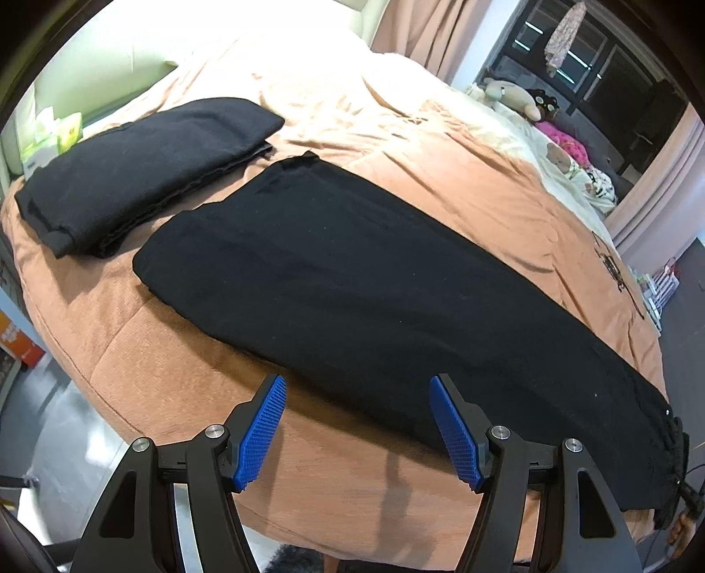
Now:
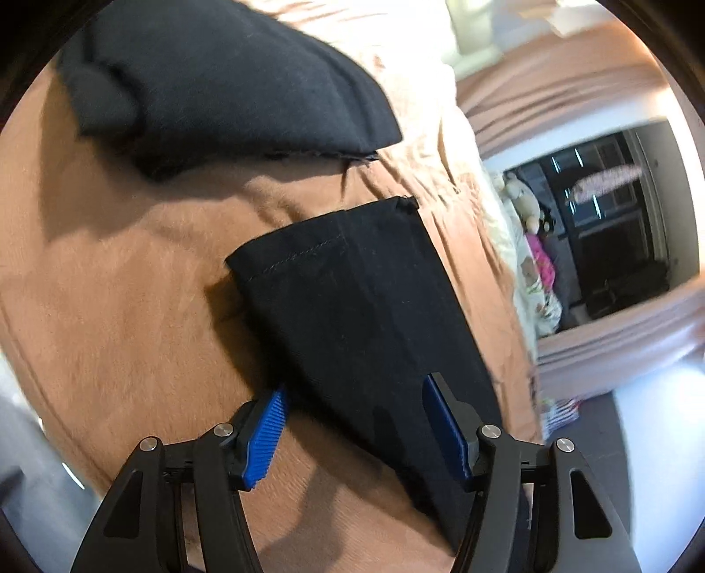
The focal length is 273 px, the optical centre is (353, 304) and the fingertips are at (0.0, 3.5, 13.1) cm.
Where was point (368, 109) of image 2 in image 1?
[234, 124]
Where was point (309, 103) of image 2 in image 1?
[171, 160]
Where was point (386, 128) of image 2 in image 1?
[260, 123]
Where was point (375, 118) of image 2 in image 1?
[244, 125]
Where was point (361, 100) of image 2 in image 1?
[226, 122]
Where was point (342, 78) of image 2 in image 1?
[207, 119]
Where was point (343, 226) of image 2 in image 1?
[208, 211]
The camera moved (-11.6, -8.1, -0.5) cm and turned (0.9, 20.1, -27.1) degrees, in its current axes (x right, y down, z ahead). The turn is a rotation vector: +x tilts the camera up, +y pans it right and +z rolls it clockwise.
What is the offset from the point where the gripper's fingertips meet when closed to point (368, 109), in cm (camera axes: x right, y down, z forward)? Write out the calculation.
Same point in image 1: (234, 124)
Lens distortion: too large to triangulate
Depth ≈ 20.7 cm
Right of the camera ≈ 1.4 cm
Down from the camera ≈ -18.2 cm
From the fingertips = (right, down, depth) − fingertips = (1.4, -18.2, 20.7) − (0.0, 3.5, 13.1) = (1.4, -21.7, 7.6) cm
Would closing now pinch that exact spot? no
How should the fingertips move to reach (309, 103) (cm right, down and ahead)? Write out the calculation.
Same point in image 1: (171, 160)
Lens distortion: too large to triangulate
Depth ≈ 13.6 cm
Right of the camera ≈ -2.8 cm
Down from the camera ≈ -12.7 cm
From the fingertips = (right, down, depth) − fingertips = (-2.8, -12.7, 13.6) − (0.0, 3.5, 13.1) = (-2.8, -16.2, 0.5) cm
Would closing now pinch that exact spot? no
